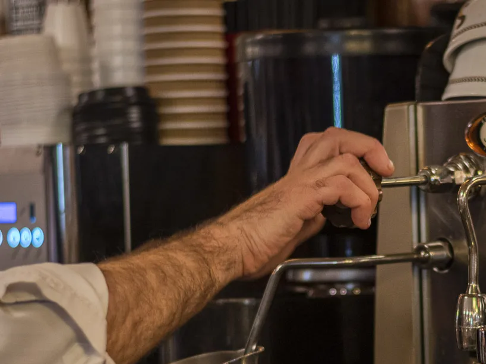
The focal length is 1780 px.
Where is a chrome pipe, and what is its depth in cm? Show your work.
Position in the image: (415, 256)
Edges: (261, 302), (448, 243)
Size in pixels = √((448 - 261)² + (302 - 243)²) = 196 px
Physical size ≈ 13.8 cm
Distance from the camera = focal length · physical size / size in pixels = 1780 · 13.8 / 196 = 125.3 cm
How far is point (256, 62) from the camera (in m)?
1.530
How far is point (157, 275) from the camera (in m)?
1.212
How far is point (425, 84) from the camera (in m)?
1.373
